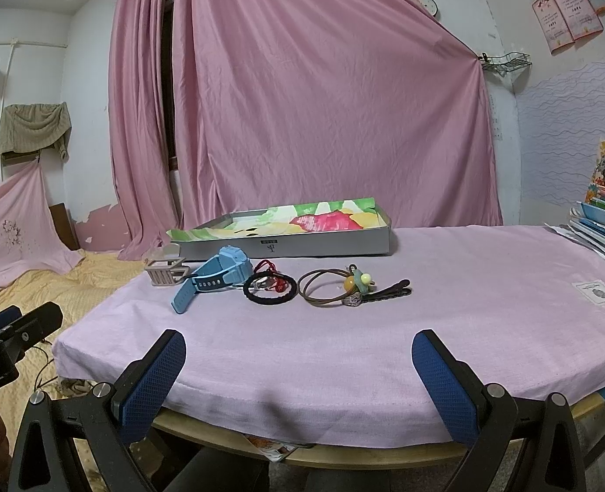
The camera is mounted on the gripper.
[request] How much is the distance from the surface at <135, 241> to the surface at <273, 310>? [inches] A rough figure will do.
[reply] ~73 inches
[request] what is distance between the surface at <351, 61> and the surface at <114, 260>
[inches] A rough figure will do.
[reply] ~74 inches
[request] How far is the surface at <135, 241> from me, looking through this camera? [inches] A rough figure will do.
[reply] ~66 inches
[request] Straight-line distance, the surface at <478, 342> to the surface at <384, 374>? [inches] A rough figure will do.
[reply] ~3 inches
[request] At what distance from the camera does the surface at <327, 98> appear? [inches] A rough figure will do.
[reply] ~43 inches
